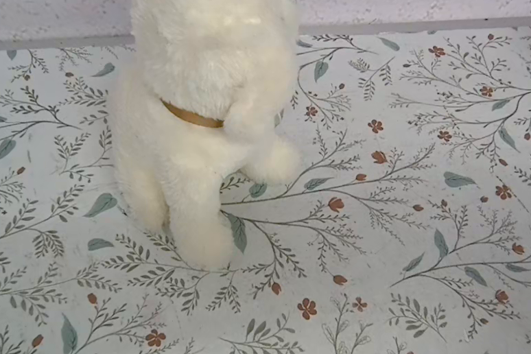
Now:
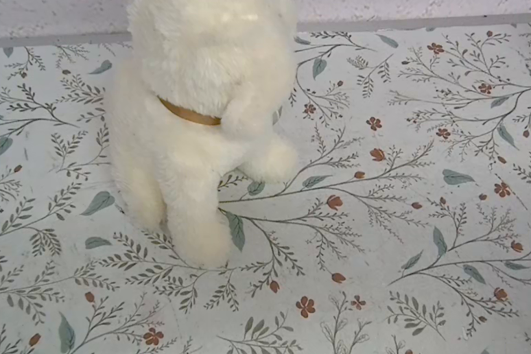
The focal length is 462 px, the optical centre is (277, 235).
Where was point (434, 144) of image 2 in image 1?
[435, 146]
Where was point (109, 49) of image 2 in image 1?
[112, 51]
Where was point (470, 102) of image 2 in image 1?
[472, 105]
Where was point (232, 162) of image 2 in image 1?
[234, 164]
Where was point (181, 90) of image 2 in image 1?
[184, 93]
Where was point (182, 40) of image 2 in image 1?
[185, 43]
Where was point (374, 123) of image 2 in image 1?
[376, 125]
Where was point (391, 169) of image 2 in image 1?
[392, 171]
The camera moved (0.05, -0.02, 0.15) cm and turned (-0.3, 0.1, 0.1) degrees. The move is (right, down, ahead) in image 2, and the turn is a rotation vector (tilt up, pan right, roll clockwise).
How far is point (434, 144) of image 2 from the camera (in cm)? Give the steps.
Same point in image 1: (435, 146)
Lens distortion: small
Without the rotation = (435, 146) rotated by (0.3, -0.1, -0.1) degrees = (434, 143)
Disparity in y = 143 - 144 = -1 px, too small to triangulate
Depth: about 47.4 cm
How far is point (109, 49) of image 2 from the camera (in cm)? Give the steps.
Same point in image 1: (112, 51)
Lens distortion: small, but non-square pixels can throw off triangulation
Depth: about 51.1 cm
